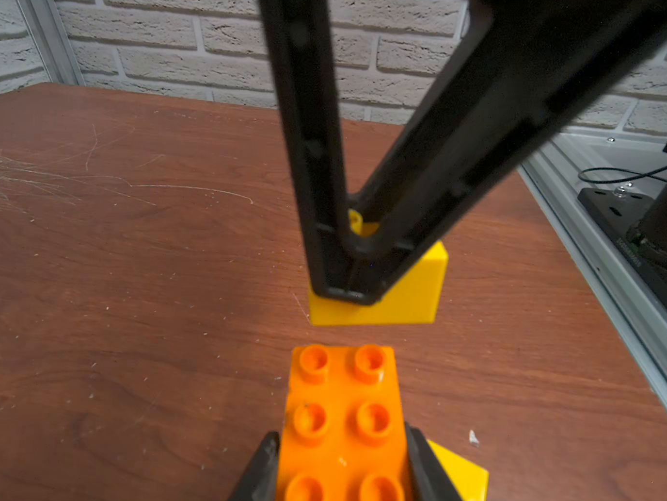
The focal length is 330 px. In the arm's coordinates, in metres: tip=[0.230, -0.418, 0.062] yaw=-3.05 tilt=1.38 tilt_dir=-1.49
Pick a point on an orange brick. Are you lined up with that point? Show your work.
Orange brick: pixel (341, 433)
Going straight down, the gripper lands at: (345, 440)
Error right in the image ~ -0.001 m
Error up in the image ~ -0.001 m
Image right, in the arm's axes = (cos(yaw), sin(yaw)) = (cos(-3.05), sin(-3.05)) = (-0.996, -0.091)
Image up, in the arm's axes = (-sin(yaw), cos(yaw)) = (0.091, -0.996)
Move = error right * image right + error up * image up = -0.001 * (-0.996, -0.091) + (-0.001) * (0.091, -0.996) = (0.001, 0.001) m
New position = tip + move = (0.230, -0.418) + (0.001, 0.001) = (0.231, -0.417) m
Length of the move = sqrt(0.001**2 + 0.001**2) = 0.001 m
Lined up (within 0.02 m)? 0.001 < 0.02, so yes
